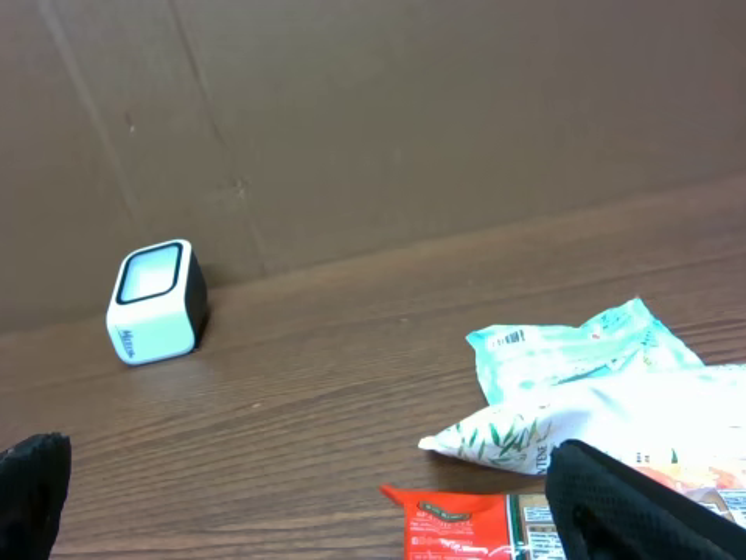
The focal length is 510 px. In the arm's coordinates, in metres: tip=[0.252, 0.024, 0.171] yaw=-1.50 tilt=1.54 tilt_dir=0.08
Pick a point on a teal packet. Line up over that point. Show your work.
Teal packet: at (533, 357)
Spot straight below the gripper: below the picture
Offset right in the picture ≈ 0.110 m
Offset up in the picture ≈ 0.212 m
Picture right, in the arm's axes = (cos(yaw), sin(yaw)) = (cos(-1.50), sin(-1.50)) = (0.071, -0.997)
Picture up, in the arm's axes = (-sin(yaw), cos(yaw)) = (0.997, 0.071)
Move = offset right * picture right + offset up * picture up = 0.110 * (0.071, -0.997) + 0.212 * (0.997, 0.071) = (0.219, -0.095) m
New position = tip + move = (0.252, 0.024) + (0.219, -0.095) = (0.471, -0.071) m
Length of the move = sqrt(0.219^2 + (-0.095)^2) = 0.239 m
Already lined up (within 0.02 m)? 0.239 >= 0.02, so no
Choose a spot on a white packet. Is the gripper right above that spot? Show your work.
White packet: at (703, 414)
Spot straight below the gripper: below the picture
Offset right in the picture ≈ 0.168 m
Offset up in the picture ≈ 0.134 m
Picture right, in the arm's axes = (cos(yaw), sin(yaw)) = (cos(-1.50), sin(-1.50)) = (0.071, -0.997)
Picture up, in the arm's axes = (-sin(yaw), cos(yaw)) = (0.997, 0.071)
Move = offset right * picture right + offset up * picture up = 0.168 * (0.071, -0.997) + 0.134 * (0.997, 0.071) = (0.146, -0.158) m
New position = tip + move = (0.252, 0.024) + (0.146, -0.158) = (0.398, -0.134) m
Length of the move = sqrt(0.146^2 + (-0.158)^2) = 0.215 m
Lined up (within 0.02 m)? 0.215 >= 0.02, so no
